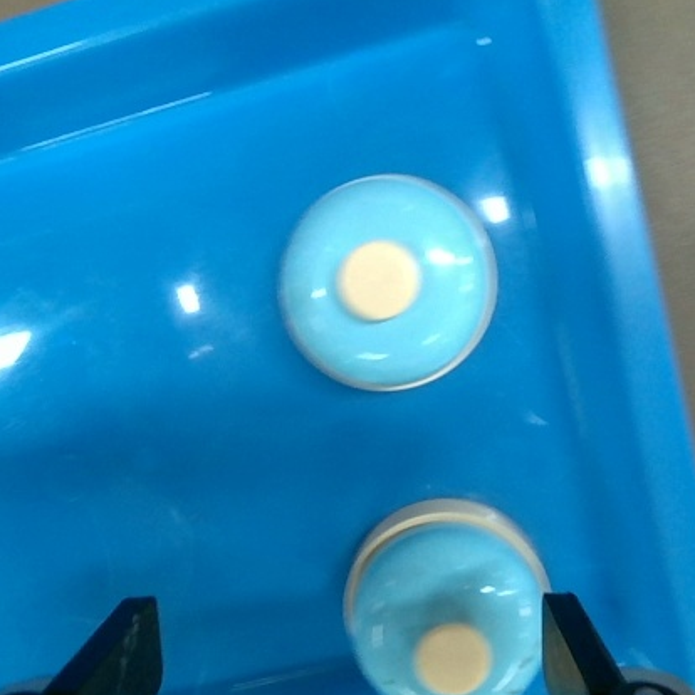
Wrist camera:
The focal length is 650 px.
**Question:** How far left or right, up or down, and forward or back must the fingertips move to reach the blue tray located at column 74, row 161 in cm? No need to be exact. Count right and up and forward as positive.
**Answer:** -9, +12, +6

